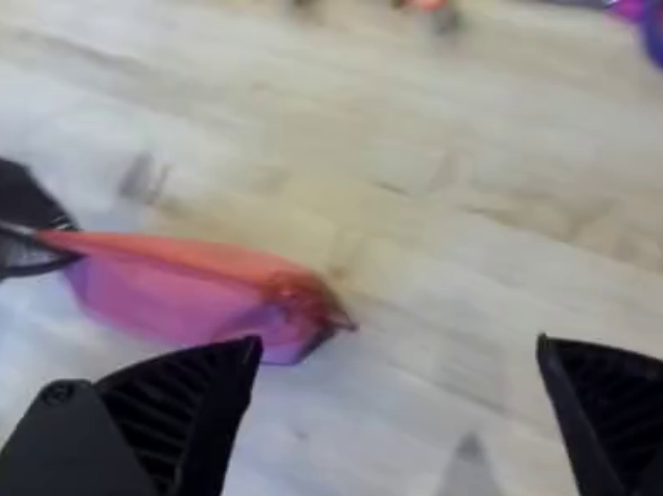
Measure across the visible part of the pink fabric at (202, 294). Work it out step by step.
Real size ≈ 23.0 cm
Endpoints: (68, 269), (353, 323)
Apparent size = √((353 − 68)² + (323 − 269)²) = 290 px
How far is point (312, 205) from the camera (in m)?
0.52
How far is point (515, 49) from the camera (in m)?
0.53
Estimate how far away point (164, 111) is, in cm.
59.7
